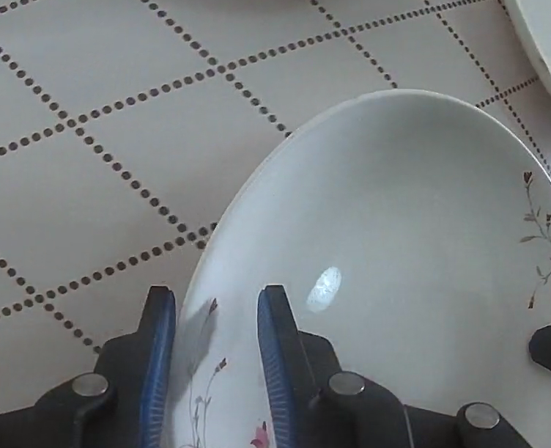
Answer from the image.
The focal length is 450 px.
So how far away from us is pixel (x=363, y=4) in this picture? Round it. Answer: About 21 cm.
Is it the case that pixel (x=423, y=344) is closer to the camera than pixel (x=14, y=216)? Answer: No.
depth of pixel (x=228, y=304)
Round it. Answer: About 13 cm.
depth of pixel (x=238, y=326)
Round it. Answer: About 14 cm.
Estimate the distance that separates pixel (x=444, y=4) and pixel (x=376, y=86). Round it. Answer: About 8 cm.
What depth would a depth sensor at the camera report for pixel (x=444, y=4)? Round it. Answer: About 23 cm.
